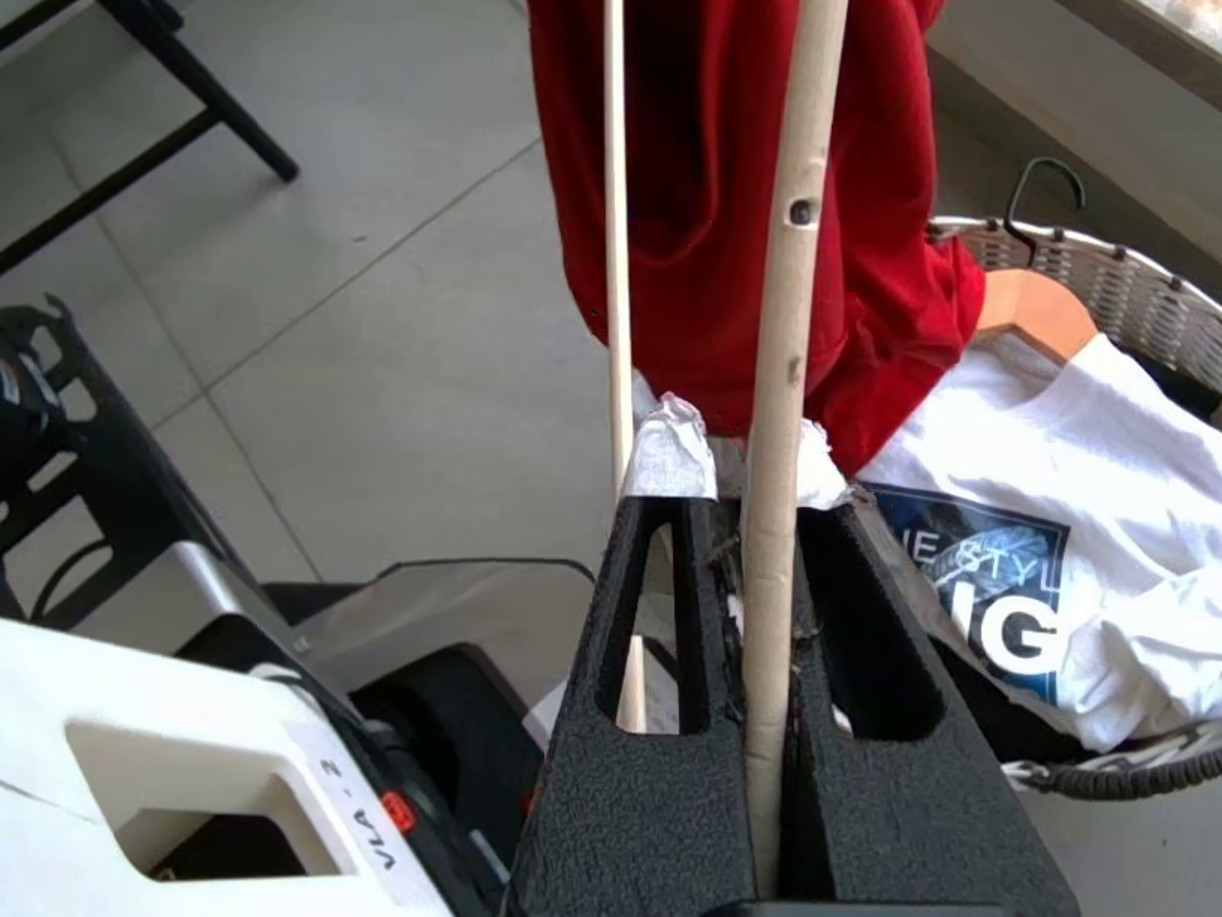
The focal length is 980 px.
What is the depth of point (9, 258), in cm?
112.0
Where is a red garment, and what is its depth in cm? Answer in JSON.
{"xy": [902, 301], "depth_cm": 48.9}
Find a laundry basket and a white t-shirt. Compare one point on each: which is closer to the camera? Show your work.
Laundry basket: pixel (1161, 319), depth ≈ 61.6 cm
White t-shirt: pixel (1155, 558), depth ≈ 52.4 cm
Compare the depths: 52.4 < 61.6
Closer to the camera: white t-shirt
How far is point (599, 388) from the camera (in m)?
1.037
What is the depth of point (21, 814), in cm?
25.1
